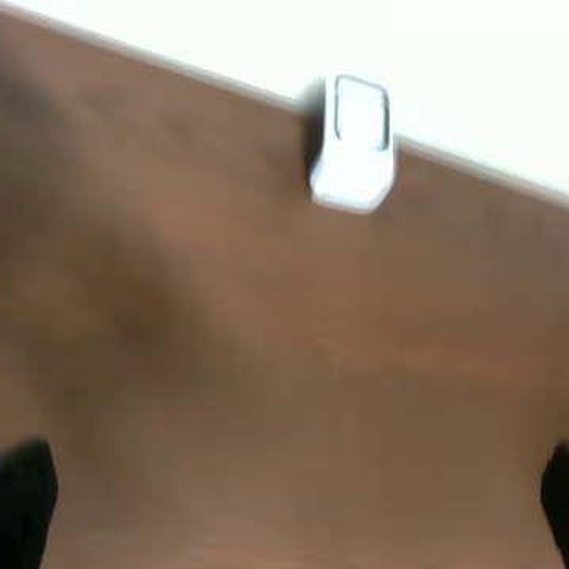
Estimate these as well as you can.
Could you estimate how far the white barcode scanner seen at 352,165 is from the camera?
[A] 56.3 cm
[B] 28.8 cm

A

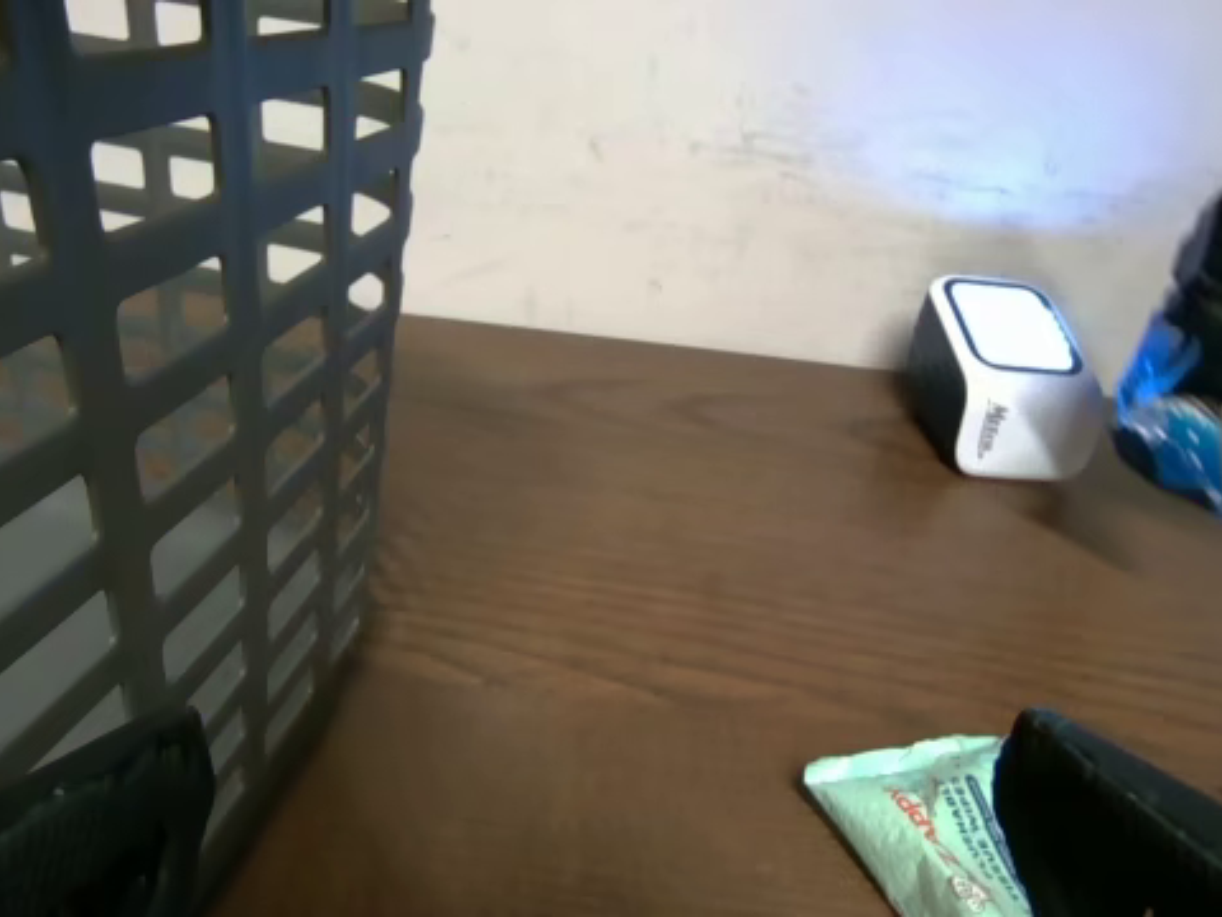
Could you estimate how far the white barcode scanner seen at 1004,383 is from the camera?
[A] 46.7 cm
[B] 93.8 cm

A

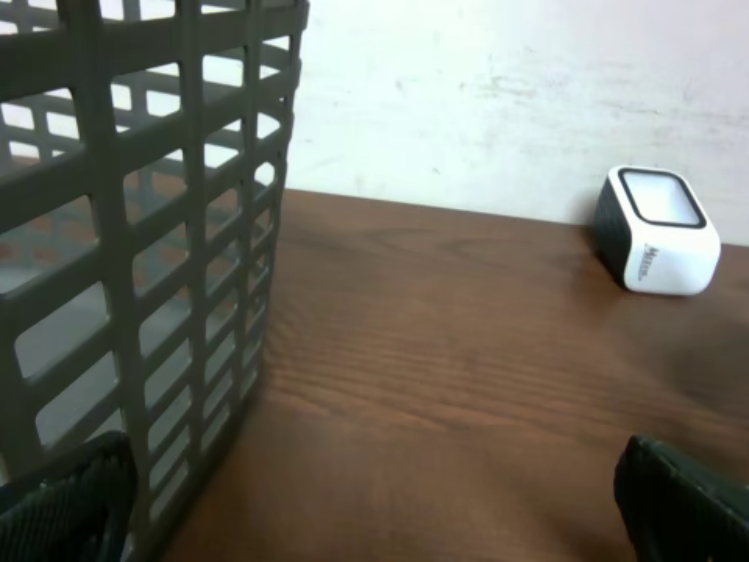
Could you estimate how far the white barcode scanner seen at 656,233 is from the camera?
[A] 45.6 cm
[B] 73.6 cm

A

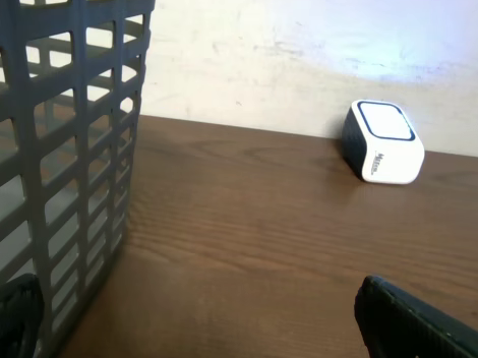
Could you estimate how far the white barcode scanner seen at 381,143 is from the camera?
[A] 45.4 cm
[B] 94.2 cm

A

